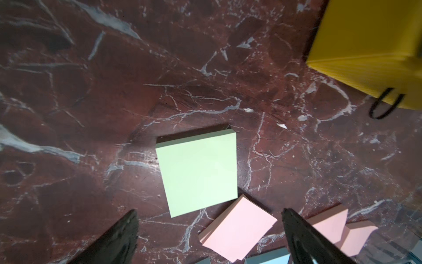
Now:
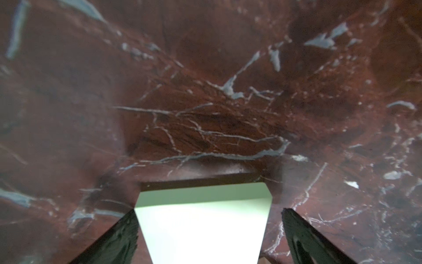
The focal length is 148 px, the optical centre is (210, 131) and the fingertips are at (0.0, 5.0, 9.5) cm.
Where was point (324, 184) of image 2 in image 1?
[267, 127]
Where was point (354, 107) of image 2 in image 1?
[268, 77]
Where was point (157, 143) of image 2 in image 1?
[167, 106]
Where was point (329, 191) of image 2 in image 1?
[271, 132]
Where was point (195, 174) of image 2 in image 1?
[190, 126]
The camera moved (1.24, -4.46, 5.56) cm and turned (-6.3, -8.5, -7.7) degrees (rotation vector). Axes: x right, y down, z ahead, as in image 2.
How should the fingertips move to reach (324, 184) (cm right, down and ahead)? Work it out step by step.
Match in image 1: (267, 127)
Lens distortion: small
Without the rotation = (267, 127) rotated by (6.3, 8.5, 7.7) degrees = (296, 120)
Disparity in y = 120 - 184 = -64 px
Pixels from centre = 120 - 131 = -11 px
Depth = (focal length · move down - pixels from centre · move ahead) / disparity = (148 · (-4.46) - (-11) · 5.56) / (-64) = (-660.08 - (-61.16)) / (-64) = -598.92 / (-64) = 9.4 cm
Right of the camera ≈ 7.3 cm
Down from the camera ≈ 3.2 cm
Offset = (right, down, depth) - fingertips = (7.3, 3.2, 9.4) - (0.0, 5.0, 9.5) = (7.3, -1.8, -0.1) cm
If I closed now, would that point be between the fingertips? no
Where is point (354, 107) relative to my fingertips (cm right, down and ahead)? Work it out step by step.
Match in image 1: (268, 77)
Lens distortion: small
Without the rotation = (268, 77) rotated by (6.3, 8.5, 7.7) degrees = (308, 64)
Disparity in x = 308 - 354 = -46 px
Pixels from centre = 308 - 210 = 98 px
Depth = (focal length · move right - pixels from centre · move ahead) / disparity = (148 · 1.24 - 98 · 5.56) / (-46) = (183.52 - 544.88) / (-46) = -361.36 / (-46) = 7.9 cm
Right of the camera = (x - centre x) · depth / focal length = (354 - 210) · 7.9 / 148 = 7.7 cm
Down from the camera = (y - centre y) · depth / focal length = (107 - 131) · 7.9 / 148 = -1.3 cm
Offset = (right, down, depth) - fingertips = (7.7, -1.3, 7.9) - (0.0, 5.0, 9.5) = (7.7, -6.3, -1.6) cm
If I closed now, would that point be between the fingertips? no
